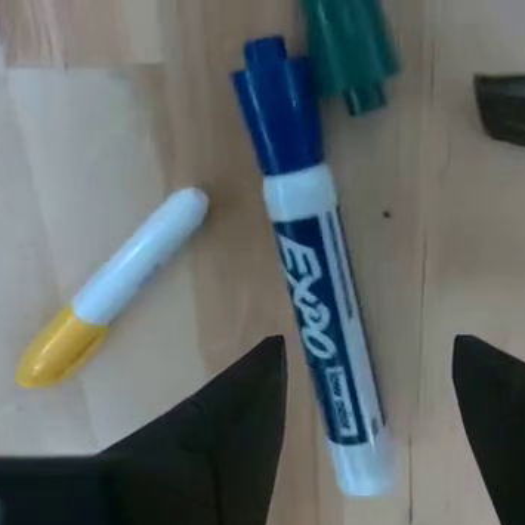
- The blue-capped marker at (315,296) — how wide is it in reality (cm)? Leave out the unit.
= 1.5
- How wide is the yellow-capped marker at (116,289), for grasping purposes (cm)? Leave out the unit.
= 1.3
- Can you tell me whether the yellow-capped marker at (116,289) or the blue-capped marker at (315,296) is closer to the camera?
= blue-capped marker
